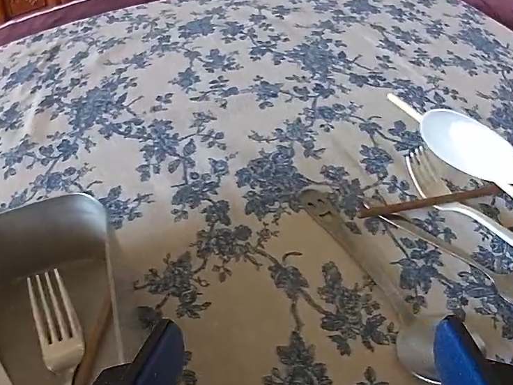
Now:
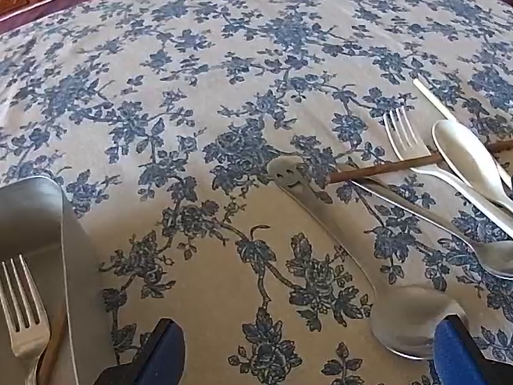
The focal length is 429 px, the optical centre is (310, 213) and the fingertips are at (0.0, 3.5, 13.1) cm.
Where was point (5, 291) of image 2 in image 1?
[38, 303]
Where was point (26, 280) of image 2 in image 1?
[60, 293]
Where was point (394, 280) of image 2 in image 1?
[418, 309]
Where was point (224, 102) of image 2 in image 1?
[255, 127]
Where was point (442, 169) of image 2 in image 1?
[463, 205]
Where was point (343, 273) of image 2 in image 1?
[371, 301]
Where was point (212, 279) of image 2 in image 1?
[246, 302]
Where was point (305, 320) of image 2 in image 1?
[336, 344]
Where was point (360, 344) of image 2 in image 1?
[386, 369]
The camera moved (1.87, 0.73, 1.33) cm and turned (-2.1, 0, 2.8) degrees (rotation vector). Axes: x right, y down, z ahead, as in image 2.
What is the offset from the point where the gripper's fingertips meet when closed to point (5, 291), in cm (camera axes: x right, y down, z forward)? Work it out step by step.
Same point in image 1: (38, 303)
Lens distortion: too large to triangulate
Estimated depth ≈ 19.3 cm
Right of the camera ≈ -17.1 cm
Down from the camera ≈ 4.4 cm
Offset = (right, down, depth) - fingertips = (-17.1, 4.4, 19.3) - (0.0, 3.5, 13.1) = (-17.1, 0.9, 6.2) cm
Between the fingers? no
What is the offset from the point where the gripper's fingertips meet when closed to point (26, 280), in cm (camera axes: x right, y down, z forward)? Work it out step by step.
Same point in image 1: (60, 293)
Lens distortion: too large to triangulate
Estimated depth ≈ 20.2 cm
Right of the camera ≈ -16.0 cm
Down from the camera ≈ 3.7 cm
Offset = (right, down, depth) - fingertips = (-16.0, 3.7, 20.2) - (0.0, 3.5, 13.1) = (-16.0, 0.2, 7.1) cm
Between the fingers? no
